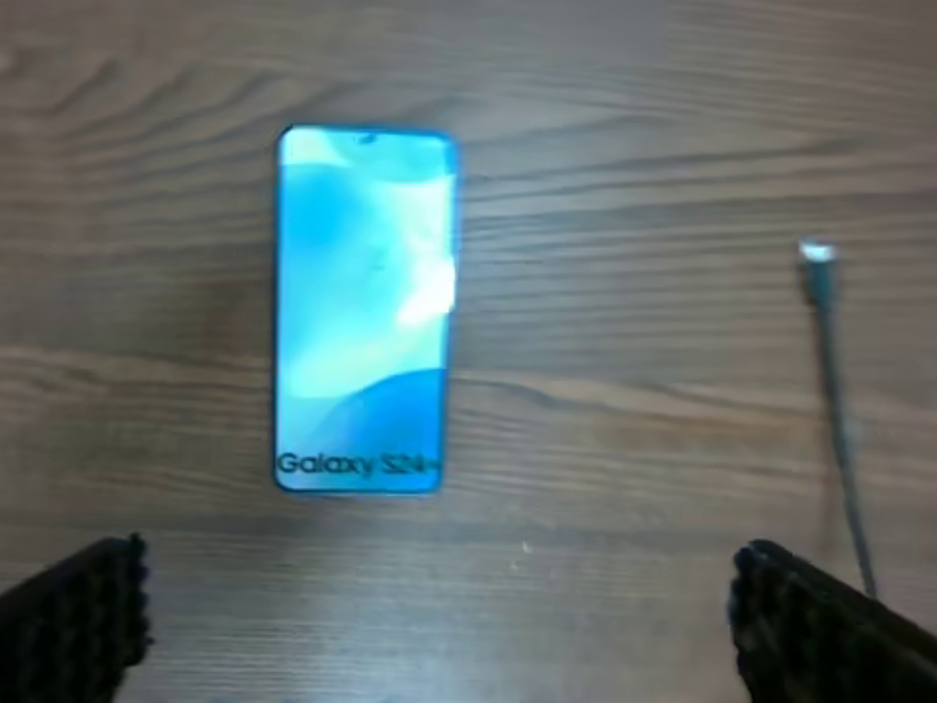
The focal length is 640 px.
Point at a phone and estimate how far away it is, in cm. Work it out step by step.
Position in the image: (367, 178)
Opposite edges: (362, 493), (369, 130)
Apparent size = sqrt((369 - 362)**2 + (493 - 130)**2) = 363 px
True size ~ 15.6 cm
Depth = focal length * true size / apparent size = 640 * 15.6 / 363 = 27.5 cm
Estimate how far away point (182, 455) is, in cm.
28.1
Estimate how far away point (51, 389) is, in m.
0.272
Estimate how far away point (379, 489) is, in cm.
28.2
